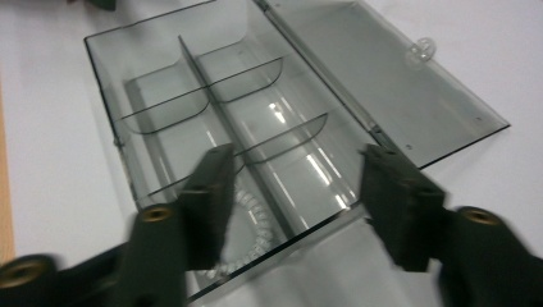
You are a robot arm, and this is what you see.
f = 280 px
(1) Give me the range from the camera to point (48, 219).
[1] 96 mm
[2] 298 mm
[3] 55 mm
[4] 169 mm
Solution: [4] 169 mm
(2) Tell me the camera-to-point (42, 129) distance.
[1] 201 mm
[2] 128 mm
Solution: [1] 201 mm
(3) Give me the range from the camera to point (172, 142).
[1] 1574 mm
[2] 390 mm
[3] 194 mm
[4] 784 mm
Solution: [3] 194 mm
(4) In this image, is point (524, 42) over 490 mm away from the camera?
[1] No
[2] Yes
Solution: [1] No
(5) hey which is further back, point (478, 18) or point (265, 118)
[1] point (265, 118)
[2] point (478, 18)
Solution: [2] point (478, 18)
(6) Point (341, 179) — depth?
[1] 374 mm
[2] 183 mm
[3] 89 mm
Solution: [2] 183 mm
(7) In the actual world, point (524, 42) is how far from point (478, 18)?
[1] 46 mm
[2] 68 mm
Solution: [1] 46 mm
